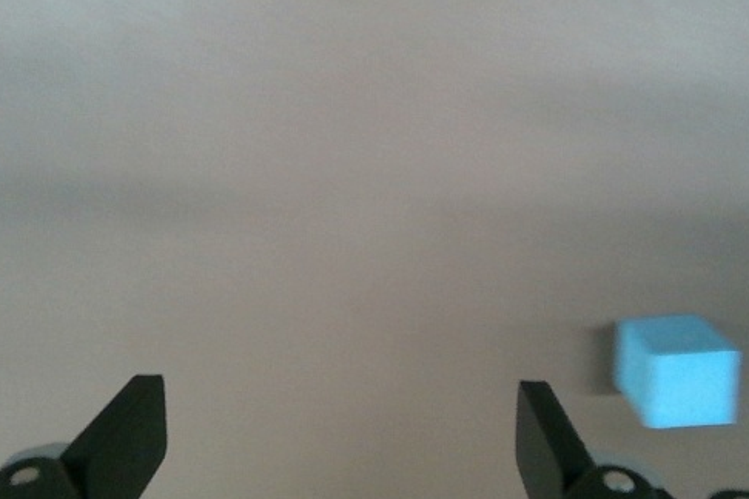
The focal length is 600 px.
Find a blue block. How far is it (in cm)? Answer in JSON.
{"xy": [677, 370], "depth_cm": 41.5}
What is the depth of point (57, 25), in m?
0.426
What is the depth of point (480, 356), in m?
0.475
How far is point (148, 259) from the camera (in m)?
0.462
